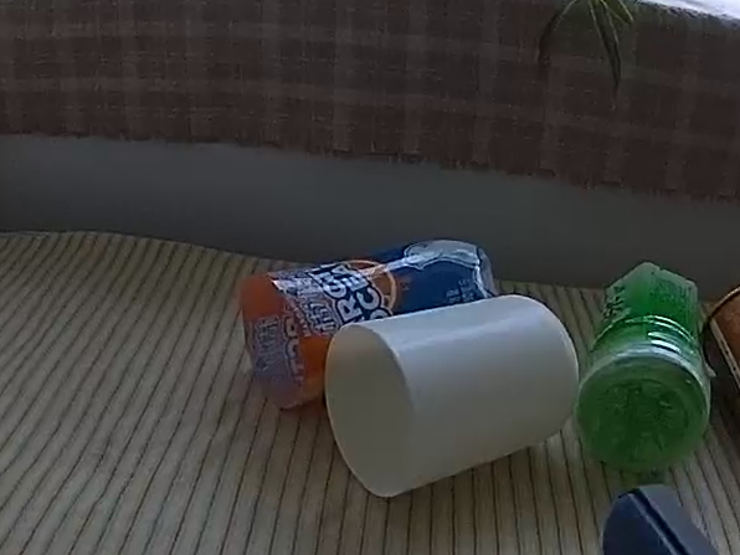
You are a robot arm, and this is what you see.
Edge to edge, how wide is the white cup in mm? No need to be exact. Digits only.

66

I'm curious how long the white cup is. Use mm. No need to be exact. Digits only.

111

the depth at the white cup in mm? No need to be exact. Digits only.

283

